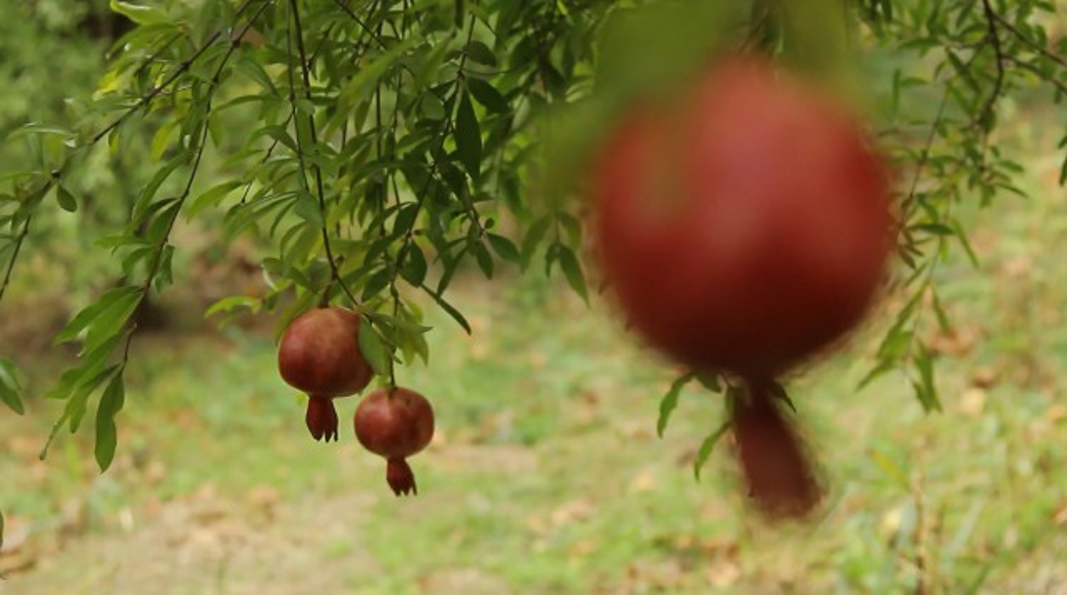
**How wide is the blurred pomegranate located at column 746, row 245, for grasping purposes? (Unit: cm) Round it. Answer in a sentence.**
The width across the blurred pomegranate located at column 746, row 245 works out to 6 cm.

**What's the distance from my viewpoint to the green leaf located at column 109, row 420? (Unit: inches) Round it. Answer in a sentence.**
From the lens, the green leaf located at column 109, row 420 is about 39 in away.

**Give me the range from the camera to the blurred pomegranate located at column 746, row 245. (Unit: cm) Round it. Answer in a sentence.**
Seen from the camera, the blurred pomegranate located at column 746, row 245 lies at a depth of 43 cm.

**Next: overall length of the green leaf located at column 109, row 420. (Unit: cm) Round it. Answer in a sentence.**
End to end, the green leaf located at column 109, row 420 spans about 5 cm.

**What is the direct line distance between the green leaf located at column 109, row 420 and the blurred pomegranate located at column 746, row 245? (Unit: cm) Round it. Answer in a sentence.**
From the green leaf located at column 109, row 420 to the blurred pomegranate located at column 746, row 245 it is 61 cm.

